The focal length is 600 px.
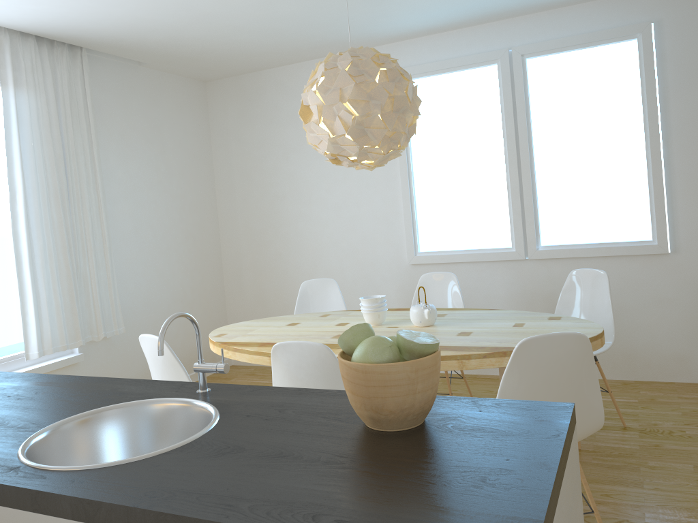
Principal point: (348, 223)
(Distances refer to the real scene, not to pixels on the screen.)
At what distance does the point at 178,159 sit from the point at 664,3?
3.93m

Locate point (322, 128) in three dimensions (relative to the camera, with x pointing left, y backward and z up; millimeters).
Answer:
(129, -2965, 468)

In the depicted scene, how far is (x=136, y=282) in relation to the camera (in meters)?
4.74

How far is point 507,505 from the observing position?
0.84m

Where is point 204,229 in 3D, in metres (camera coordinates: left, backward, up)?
(1.33, -5.53, -0.06)

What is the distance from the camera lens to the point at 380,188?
5.02m

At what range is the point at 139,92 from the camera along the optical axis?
16.1 feet

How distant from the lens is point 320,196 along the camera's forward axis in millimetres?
5259

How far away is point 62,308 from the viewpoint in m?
3.99

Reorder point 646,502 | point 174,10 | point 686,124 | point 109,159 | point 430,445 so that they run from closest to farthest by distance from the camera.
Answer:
point 430,445 < point 646,502 < point 174,10 < point 686,124 < point 109,159

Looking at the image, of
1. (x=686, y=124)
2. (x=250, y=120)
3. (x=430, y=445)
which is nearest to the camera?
(x=430, y=445)

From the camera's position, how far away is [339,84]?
2.91 metres

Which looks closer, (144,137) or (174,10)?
(174,10)

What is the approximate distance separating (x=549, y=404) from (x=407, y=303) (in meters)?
3.76

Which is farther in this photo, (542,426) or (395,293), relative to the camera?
(395,293)

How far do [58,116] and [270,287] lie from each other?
7.54 feet

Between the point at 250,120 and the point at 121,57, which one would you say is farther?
the point at 250,120

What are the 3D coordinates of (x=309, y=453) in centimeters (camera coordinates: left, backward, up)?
(7, -108, -41)

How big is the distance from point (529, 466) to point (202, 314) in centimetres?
478

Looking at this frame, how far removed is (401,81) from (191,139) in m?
3.00

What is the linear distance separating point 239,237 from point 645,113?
139 inches

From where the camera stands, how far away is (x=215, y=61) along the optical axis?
5.00 m

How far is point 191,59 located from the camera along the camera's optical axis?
16.0ft
